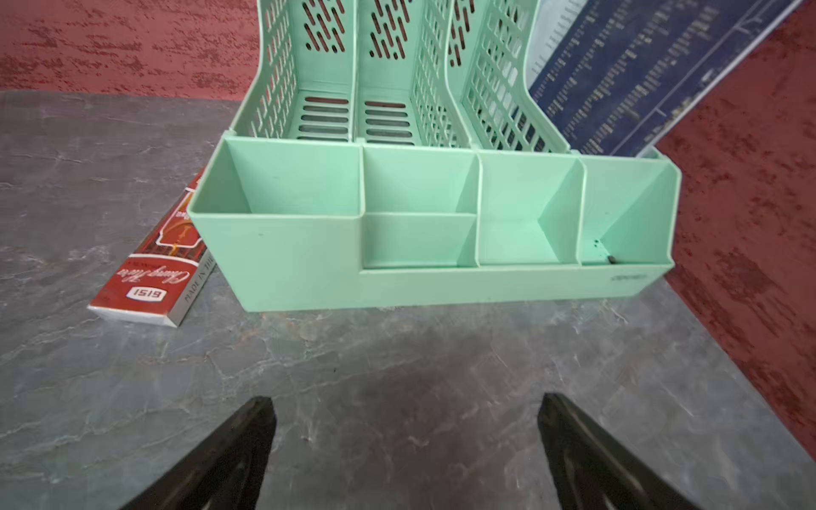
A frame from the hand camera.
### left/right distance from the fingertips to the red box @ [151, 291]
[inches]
6.5 inches left

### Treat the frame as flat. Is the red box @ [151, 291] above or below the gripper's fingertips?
above

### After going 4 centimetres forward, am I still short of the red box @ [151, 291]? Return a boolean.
true

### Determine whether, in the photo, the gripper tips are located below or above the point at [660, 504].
above

